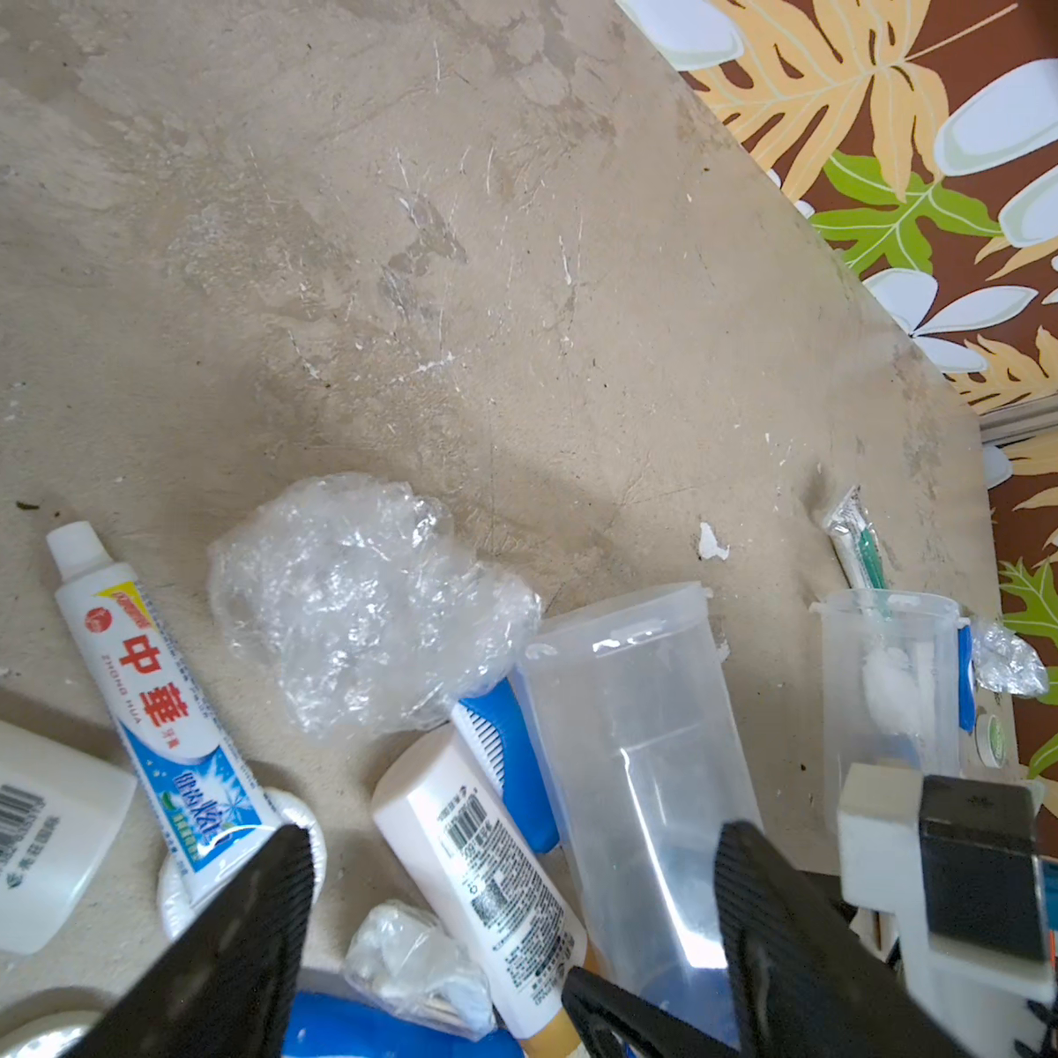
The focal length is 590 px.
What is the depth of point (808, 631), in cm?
41.3
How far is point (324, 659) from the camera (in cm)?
16.8
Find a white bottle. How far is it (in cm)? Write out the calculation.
Pixel: (436, 809)
Endpoints: (402, 755), (561, 1003)
Size in the image = √((561 - 402)² + (1003 - 755)²) = 295 px
Actual size ≈ 10.2 cm
Depth = focal length × actual size / size in the image = 590 × 10.2 / 295 = 20.4 cm
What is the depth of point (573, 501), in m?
0.29
